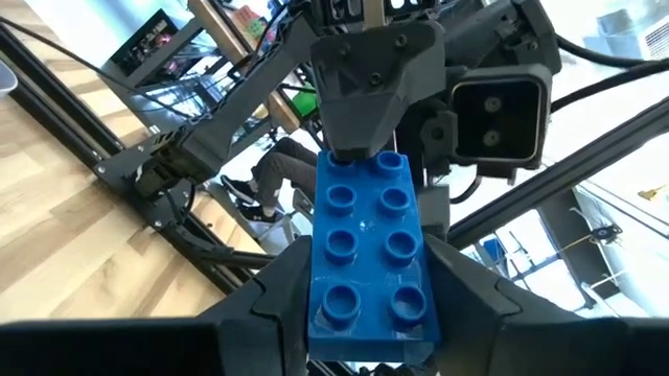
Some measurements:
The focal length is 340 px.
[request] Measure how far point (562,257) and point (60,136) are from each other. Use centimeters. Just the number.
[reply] 535
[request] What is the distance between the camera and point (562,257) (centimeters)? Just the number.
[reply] 448
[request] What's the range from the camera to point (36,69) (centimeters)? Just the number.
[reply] 48
